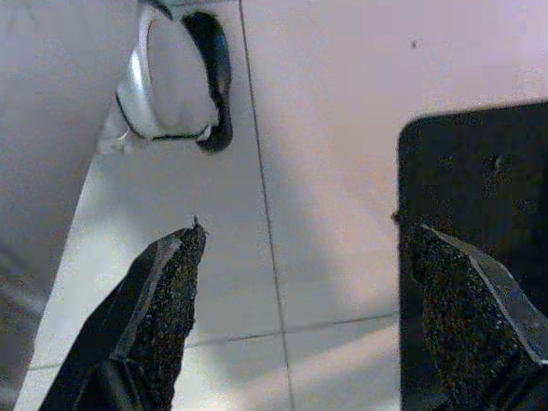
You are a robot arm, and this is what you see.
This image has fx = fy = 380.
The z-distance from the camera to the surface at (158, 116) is 216mm.
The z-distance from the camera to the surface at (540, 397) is 67mm.
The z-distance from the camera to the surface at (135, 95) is 199mm.
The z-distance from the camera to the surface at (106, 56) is 160mm.
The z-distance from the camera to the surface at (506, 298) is 75mm.
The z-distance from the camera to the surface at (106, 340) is 69mm.
